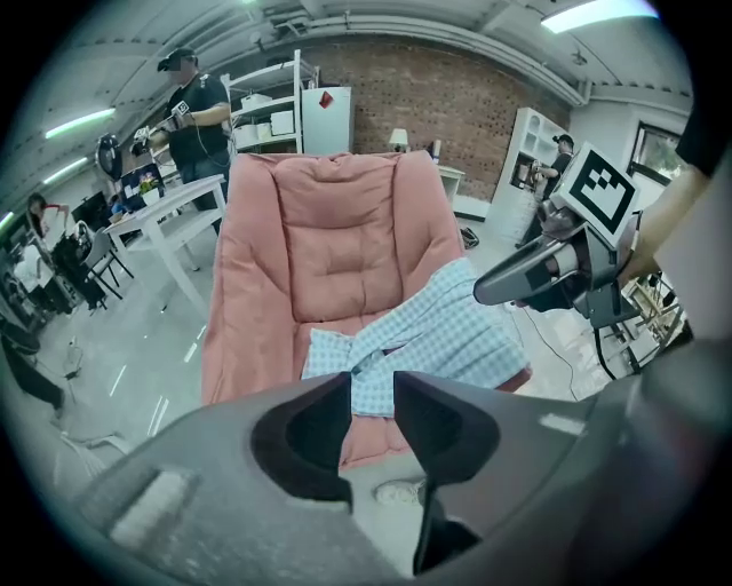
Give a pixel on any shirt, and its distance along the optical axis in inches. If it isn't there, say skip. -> (x=440, y=338), 14.2in
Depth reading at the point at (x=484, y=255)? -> 68.4in.
